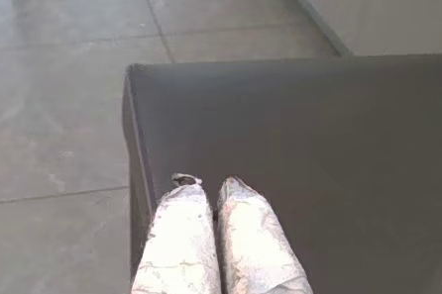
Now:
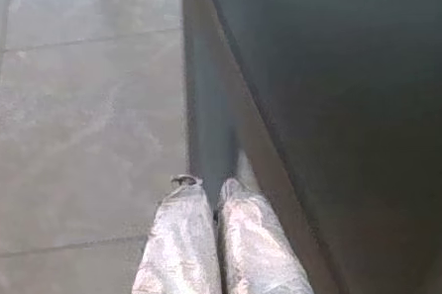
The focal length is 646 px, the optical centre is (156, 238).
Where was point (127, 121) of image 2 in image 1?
[34, 110]
